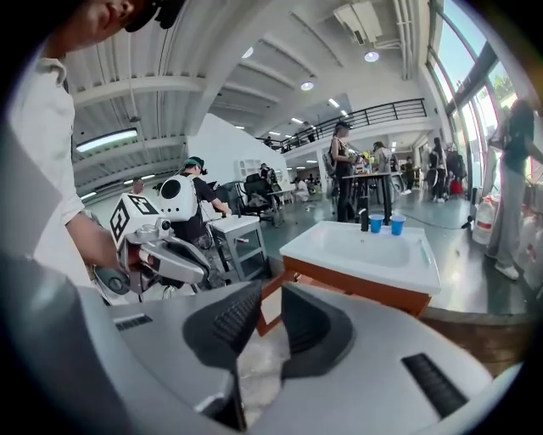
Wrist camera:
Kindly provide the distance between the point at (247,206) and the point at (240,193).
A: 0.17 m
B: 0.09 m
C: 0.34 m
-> C
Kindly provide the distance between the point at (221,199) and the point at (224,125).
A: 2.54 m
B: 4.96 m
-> A
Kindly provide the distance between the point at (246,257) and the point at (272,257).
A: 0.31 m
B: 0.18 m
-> A
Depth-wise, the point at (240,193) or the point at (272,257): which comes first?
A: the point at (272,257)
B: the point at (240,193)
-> A
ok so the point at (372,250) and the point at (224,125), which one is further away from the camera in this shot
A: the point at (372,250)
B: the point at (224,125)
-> B
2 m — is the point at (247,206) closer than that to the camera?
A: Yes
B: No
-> B
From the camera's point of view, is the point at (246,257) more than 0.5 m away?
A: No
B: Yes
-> B
